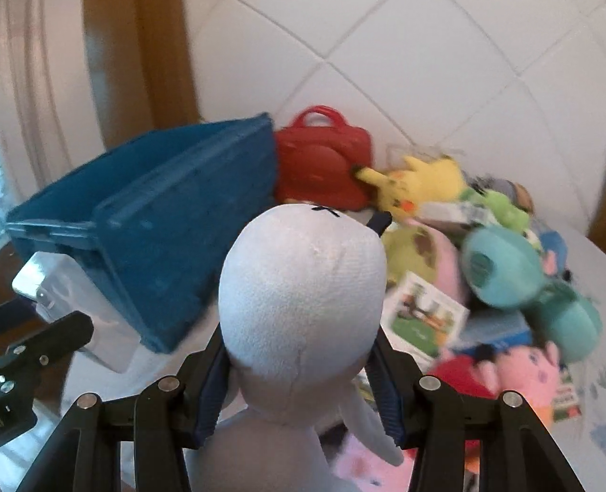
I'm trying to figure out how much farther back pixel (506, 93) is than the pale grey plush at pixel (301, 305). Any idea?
541 millimeters.
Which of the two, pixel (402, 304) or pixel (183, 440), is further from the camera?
Pixel (402, 304).
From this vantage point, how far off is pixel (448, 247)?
422 millimeters.
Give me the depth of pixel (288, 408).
90 millimeters.
